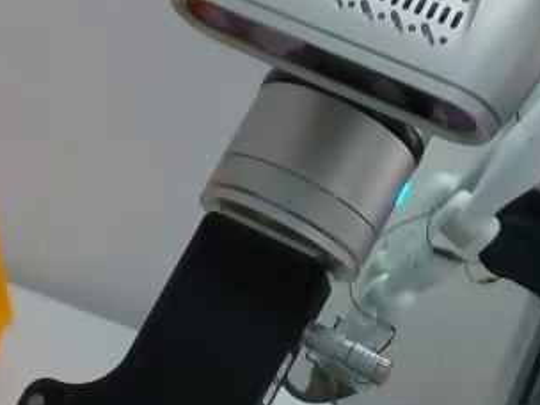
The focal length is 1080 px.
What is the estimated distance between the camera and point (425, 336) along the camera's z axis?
2455 millimetres

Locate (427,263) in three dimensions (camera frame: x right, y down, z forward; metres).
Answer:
(0.293, 0.115, 2.037)

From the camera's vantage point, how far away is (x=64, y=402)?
0.944 ft

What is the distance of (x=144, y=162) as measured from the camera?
83.7cm

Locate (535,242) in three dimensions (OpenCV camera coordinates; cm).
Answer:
(50.2, 7.7, 209.0)

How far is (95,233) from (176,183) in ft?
0.25

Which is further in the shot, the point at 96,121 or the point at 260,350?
the point at 96,121

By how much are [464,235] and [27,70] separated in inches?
52.20

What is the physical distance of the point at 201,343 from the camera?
11.44 inches

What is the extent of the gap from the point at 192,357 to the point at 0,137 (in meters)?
0.58

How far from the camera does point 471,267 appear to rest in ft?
7.98

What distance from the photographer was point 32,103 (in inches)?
32.69

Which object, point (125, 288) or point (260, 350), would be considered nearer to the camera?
point (260, 350)

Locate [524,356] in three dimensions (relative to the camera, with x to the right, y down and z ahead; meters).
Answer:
(0.501, 0.304, 2.165)

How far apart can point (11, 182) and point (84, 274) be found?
93mm

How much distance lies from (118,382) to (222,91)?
1.825ft

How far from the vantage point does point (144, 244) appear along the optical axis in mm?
847

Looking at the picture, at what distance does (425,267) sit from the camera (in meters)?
2.04

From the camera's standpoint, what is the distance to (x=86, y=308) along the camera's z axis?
855mm

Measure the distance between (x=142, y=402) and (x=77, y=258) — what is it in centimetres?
57.4
